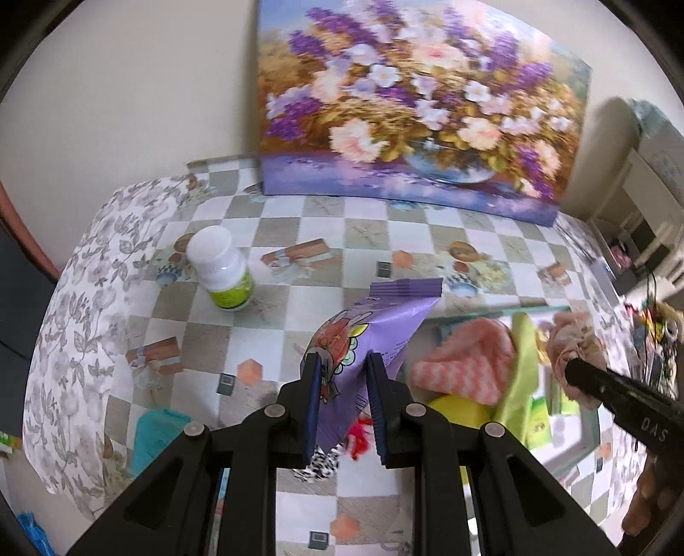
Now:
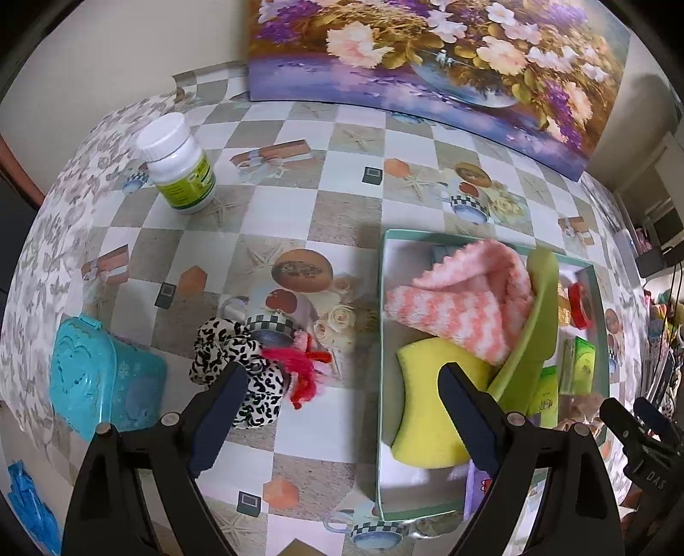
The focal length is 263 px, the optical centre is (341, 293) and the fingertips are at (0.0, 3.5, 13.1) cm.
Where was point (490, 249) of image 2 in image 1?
[480, 324]
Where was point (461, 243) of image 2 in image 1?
[459, 320]
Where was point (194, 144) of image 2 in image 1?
[239, 257]
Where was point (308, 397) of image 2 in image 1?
[363, 451]
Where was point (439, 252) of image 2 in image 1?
[444, 330]
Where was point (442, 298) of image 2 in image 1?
[449, 366]
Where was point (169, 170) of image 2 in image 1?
[222, 280]
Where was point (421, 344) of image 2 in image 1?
[438, 401]
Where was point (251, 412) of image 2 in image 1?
[320, 468]
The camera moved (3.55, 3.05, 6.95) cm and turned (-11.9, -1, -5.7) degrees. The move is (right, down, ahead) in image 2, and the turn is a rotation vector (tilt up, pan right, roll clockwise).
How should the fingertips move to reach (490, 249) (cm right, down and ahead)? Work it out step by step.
In image 1: (480, 324)
Lens distortion: too large to triangulate
Depth ≈ 16.6 cm
Right of the camera ≈ 10.8 cm
Down from the camera ≈ -3.2 cm
From the fingertips = (right, down, depth) - fingertips = (10.8, -3.2, 16.6) - (0.0, 3.5, 13.1) = (10.8, -6.7, 3.5) cm
Is that point where the fingertips would close? no
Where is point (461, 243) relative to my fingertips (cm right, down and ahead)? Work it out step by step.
In image 1: (459, 320)
Lens distortion: too large to triangulate
Depth ≈ 21.6 cm
Right of the camera ≈ 10.8 cm
Down from the camera ≈ -4.5 cm
From the fingertips = (right, down, depth) - fingertips = (10.8, -4.5, 21.6) - (0.0, 3.5, 13.1) = (10.8, -8.0, 8.5) cm
Is that point where the fingertips would close? no
